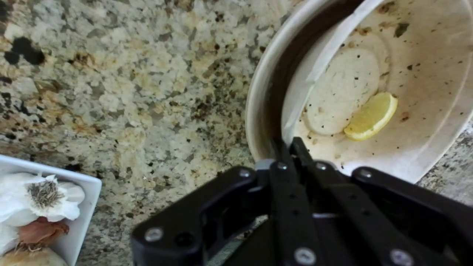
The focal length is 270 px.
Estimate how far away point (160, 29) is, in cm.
22.3
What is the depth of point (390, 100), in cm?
24.9
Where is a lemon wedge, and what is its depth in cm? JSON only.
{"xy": [371, 116], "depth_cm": 26.1}
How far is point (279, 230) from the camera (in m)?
0.08
